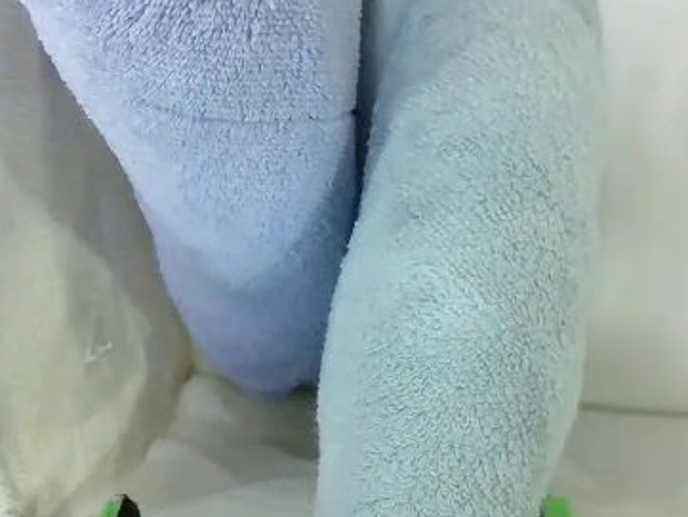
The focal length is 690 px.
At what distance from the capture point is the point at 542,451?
121mm

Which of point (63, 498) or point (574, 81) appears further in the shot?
point (63, 498)

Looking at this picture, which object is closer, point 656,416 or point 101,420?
point 101,420

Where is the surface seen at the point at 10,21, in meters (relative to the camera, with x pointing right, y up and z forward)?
(-0.082, 0.061, 0.153)

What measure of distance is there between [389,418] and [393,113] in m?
0.07

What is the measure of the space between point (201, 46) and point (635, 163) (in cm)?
18.0

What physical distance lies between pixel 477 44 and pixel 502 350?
0.07 metres

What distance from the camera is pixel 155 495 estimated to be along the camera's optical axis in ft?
0.68

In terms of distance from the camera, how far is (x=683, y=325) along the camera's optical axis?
0.26 meters

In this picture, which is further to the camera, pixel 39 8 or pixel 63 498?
pixel 63 498

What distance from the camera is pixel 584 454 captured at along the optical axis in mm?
239

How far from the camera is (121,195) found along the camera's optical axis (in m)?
0.22

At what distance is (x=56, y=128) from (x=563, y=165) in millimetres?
134

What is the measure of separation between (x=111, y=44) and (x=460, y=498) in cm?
10.3

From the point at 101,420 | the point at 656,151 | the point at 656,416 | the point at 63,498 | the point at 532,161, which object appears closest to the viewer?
the point at 532,161

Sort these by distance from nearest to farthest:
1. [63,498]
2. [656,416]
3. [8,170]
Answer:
1. [8,170]
2. [63,498]
3. [656,416]

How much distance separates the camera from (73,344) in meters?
0.20

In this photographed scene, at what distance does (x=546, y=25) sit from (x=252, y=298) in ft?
0.38

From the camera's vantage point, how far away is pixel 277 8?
136mm

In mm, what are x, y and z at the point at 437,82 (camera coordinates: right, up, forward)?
(21, 40, 154)

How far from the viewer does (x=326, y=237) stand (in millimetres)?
196

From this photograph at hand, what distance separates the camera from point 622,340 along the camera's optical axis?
0.26 meters

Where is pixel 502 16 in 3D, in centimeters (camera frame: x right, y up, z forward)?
(3.8, 5.9, 16.0)
